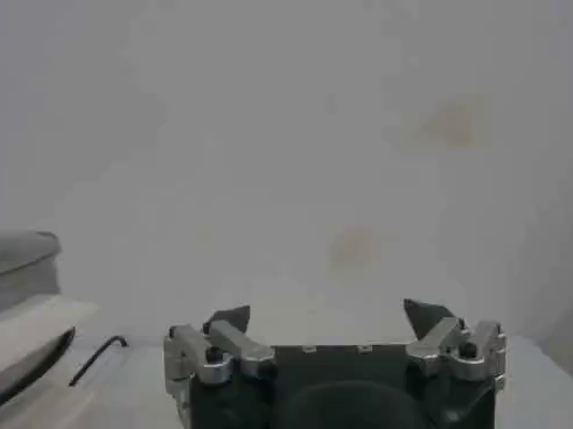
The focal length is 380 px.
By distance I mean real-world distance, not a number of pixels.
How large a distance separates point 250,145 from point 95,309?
1.136 feet

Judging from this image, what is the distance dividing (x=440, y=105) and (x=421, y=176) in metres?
0.103

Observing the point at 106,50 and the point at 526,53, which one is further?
the point at 106,50

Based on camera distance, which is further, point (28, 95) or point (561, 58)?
point (28, 95)

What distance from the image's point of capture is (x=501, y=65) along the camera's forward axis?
0.511 m

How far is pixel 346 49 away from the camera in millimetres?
525

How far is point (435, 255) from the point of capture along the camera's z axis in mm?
561

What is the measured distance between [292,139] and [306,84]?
0.258ft

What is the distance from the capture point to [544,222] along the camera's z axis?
54.0cm

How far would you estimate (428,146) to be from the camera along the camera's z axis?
21.13 inches

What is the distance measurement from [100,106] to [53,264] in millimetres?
345

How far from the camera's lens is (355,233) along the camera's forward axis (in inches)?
22.29

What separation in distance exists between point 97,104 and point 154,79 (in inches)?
3.67

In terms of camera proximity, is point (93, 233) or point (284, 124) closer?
point (284, 124)

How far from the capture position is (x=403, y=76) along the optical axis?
52.4 centimetres

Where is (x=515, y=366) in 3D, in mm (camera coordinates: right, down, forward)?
(303, 201, 478)

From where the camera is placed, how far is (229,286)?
59.5cm

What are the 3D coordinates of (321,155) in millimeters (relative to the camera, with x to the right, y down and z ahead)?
(52, -85, 552)

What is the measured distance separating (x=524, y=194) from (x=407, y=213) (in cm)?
17.3

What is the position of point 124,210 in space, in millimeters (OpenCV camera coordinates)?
(-245, -6, 591)

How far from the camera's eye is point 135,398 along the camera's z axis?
0.480 metres
